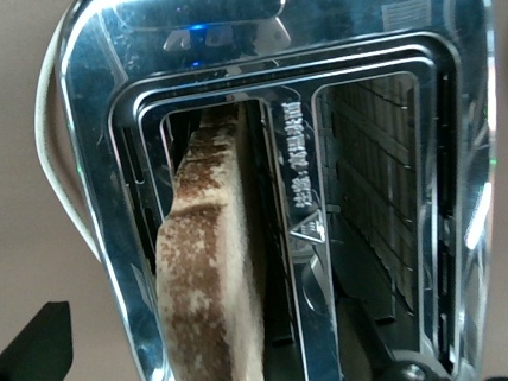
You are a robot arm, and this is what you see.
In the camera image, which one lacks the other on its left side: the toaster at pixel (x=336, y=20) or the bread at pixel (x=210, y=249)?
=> The bread
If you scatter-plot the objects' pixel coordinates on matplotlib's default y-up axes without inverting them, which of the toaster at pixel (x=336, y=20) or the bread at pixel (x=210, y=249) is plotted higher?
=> The bread
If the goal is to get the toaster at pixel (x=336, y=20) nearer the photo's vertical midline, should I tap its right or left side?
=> Right
